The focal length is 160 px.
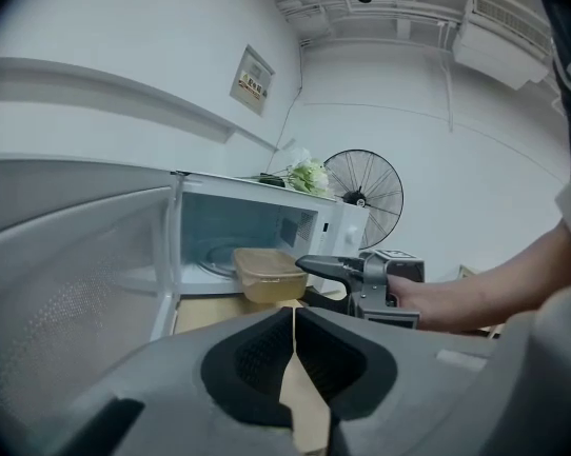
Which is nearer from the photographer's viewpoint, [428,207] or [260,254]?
[260,254]

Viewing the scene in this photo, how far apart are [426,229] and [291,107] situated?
77.98 inches

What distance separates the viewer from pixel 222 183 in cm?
26.0

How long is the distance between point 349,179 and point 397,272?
1.06 meters

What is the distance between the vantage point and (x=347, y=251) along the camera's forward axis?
38.4 centimetres

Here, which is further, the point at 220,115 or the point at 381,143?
the point at 381,143

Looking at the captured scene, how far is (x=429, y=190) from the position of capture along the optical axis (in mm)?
1182

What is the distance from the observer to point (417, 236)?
1.27 meters

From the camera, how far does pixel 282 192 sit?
0.31 m

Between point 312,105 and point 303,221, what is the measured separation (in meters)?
1.83

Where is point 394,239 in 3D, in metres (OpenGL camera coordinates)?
(1.077, -0.112, -1.380)

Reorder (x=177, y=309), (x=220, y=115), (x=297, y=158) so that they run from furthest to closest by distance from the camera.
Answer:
1. (x=220, y=115)
2. (x=297, y=158)
3. (x=177, y=309)

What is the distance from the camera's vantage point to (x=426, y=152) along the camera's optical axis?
1.15 m

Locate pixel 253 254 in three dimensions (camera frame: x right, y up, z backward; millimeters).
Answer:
(-63, -51, -304)

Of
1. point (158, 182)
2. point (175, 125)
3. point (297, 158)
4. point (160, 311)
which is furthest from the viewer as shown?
point (175, 125)

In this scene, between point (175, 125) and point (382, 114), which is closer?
point (175, 125)

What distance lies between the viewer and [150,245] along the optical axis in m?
0.18

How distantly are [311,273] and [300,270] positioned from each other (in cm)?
2.2

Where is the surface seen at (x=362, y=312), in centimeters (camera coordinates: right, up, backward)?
(7.6, -8.3, -13.5)

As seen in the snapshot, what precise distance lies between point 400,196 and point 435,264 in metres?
0.88

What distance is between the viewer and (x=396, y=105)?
118.7 cm

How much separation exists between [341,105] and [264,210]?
169.7 cm

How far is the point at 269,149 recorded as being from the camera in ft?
5.48
